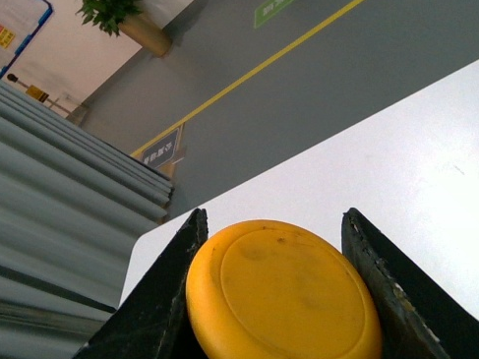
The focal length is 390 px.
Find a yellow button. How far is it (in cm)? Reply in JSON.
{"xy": [276, 297], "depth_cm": 7.0}
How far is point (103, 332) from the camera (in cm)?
6.0
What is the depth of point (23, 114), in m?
1.829
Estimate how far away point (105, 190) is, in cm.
199.9
